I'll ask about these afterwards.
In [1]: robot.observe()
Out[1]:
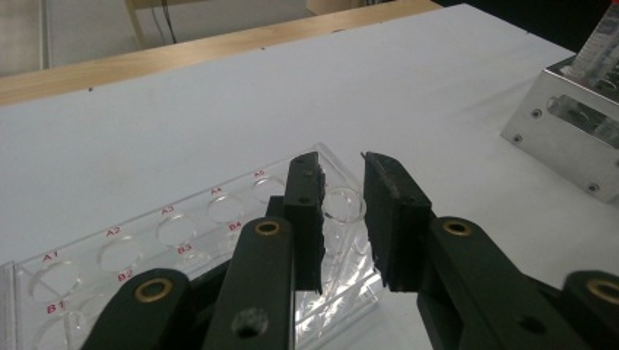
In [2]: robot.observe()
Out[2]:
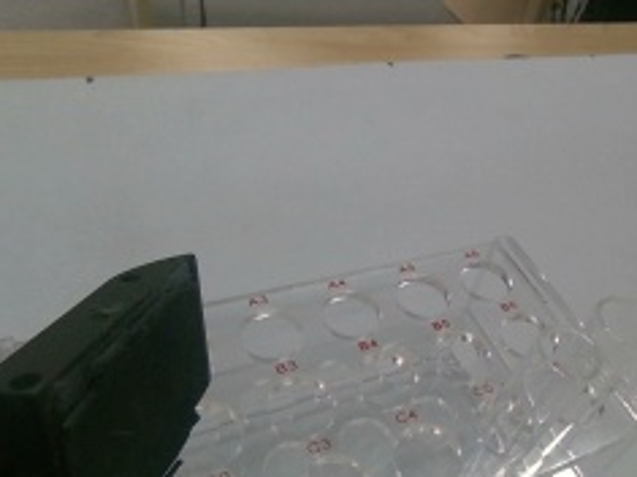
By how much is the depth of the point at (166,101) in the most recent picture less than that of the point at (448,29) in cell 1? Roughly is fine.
0.11 metres.
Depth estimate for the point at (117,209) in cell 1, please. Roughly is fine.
0.23 metres.
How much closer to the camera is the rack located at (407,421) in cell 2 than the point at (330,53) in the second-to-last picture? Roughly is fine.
0.26 metres.
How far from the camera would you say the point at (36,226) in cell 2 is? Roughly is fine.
0.29 metres.
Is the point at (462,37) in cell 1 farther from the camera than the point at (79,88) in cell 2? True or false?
True.
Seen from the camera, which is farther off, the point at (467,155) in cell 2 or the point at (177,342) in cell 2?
The point at (467,155) in cell 2.
